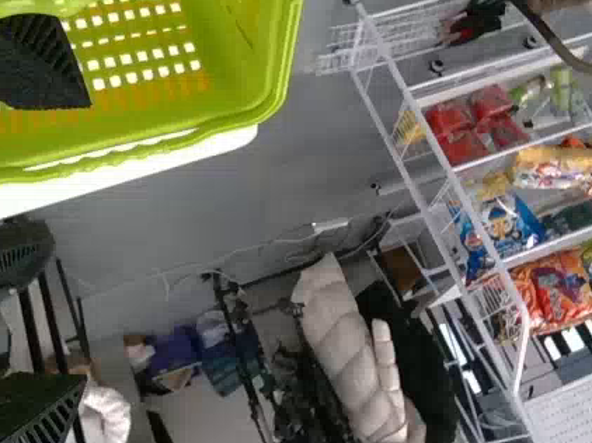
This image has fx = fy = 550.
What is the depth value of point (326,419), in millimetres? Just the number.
3191
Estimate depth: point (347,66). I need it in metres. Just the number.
1.893
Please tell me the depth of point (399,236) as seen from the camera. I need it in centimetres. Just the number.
383.3
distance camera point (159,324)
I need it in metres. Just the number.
3.903
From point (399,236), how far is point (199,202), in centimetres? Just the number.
170.6
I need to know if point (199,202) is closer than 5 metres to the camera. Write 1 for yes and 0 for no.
1
